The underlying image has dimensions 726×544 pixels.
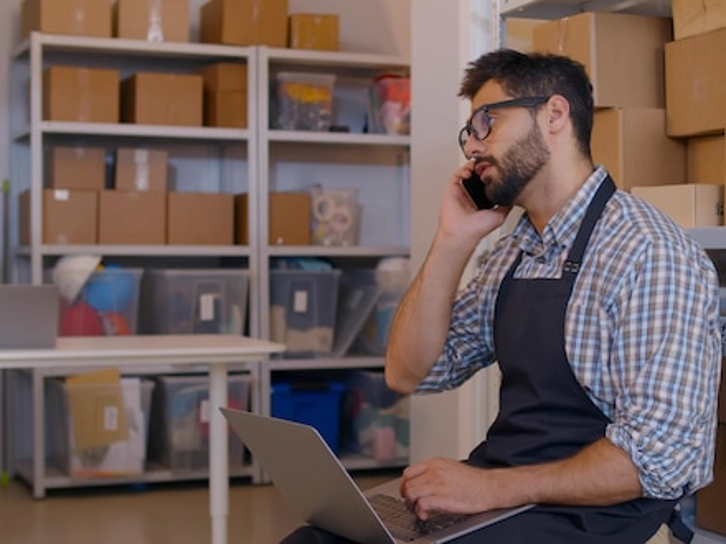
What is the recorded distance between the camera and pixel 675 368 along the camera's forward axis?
1.95 metres

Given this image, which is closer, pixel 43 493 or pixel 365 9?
pixel 43 493

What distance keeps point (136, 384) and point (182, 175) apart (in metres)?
1.12

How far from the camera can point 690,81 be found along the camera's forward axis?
270 centimetres

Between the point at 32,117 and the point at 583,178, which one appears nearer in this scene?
the point at 583,178

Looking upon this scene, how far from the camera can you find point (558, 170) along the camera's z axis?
223 cm

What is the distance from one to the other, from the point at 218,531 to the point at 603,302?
6.50 feet

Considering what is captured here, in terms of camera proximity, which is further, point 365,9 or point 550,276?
point 365,9

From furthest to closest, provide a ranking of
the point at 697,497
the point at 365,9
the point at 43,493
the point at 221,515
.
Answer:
the point at 365,9 → the point at 43,493 → the point at 221,515 → the point at 697,497

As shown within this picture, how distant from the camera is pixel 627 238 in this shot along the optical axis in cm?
206

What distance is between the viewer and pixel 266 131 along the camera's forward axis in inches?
218

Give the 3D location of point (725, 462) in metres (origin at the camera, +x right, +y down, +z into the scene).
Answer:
(0.71, 0.37, 2.53)

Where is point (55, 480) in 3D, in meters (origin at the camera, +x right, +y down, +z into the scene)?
(-1.21, 0.82, 5.21)

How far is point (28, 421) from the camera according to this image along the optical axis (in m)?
5.68

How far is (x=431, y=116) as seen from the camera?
14.0 feet

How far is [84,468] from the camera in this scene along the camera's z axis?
17.1 feet

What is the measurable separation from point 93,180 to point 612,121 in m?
3.12

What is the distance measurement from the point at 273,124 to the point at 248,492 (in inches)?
62.6

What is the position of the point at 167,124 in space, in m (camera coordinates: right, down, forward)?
(-0.81, -0.61, 5.45)

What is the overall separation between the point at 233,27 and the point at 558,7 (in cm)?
260

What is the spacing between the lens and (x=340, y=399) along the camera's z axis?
223 inches

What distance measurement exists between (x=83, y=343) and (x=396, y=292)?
2116 mm

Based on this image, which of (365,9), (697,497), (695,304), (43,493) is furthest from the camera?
(365,9)
